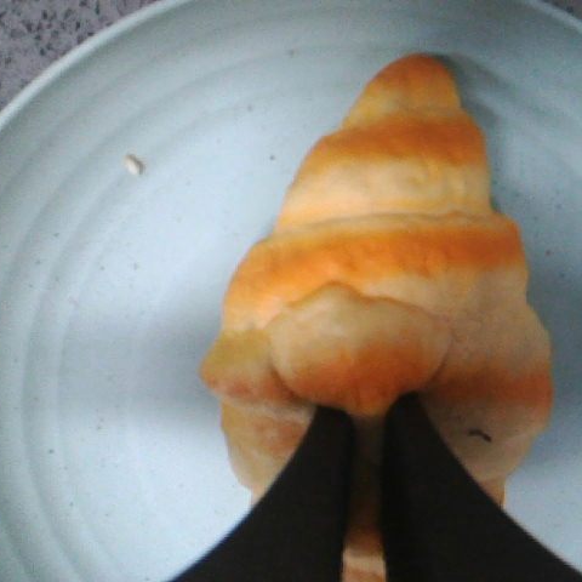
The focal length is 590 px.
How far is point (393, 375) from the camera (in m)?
0.103
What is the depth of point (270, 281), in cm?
11.3
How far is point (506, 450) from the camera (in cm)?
11.9
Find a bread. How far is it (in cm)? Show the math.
Pixel: (382, 291)
Endpoints: (211, 388), (526, 267)
Span in pixels = √((526 − 211)² + (388 − 267)²) = 337 px
Actual span ≈ 6.7 cm
Distance from the camera = focal length × actual span ÷ span in pixels = 590 × 6.7 ÷ 337 = 11.7 cm
